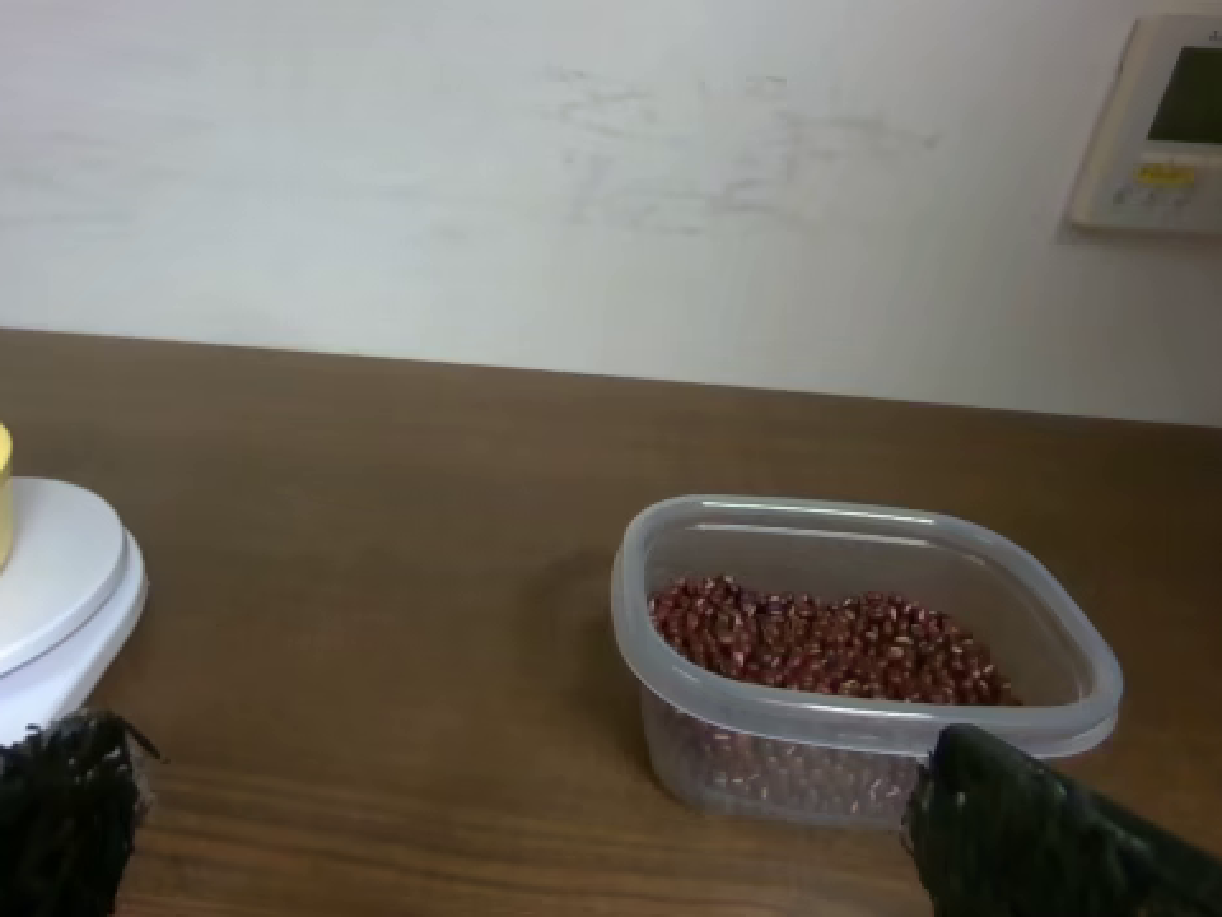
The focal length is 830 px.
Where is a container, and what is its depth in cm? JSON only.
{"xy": [793, 755], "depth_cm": 26.2}
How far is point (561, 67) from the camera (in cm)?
52.9
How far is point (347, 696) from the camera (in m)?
0.330
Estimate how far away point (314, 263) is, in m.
0.601
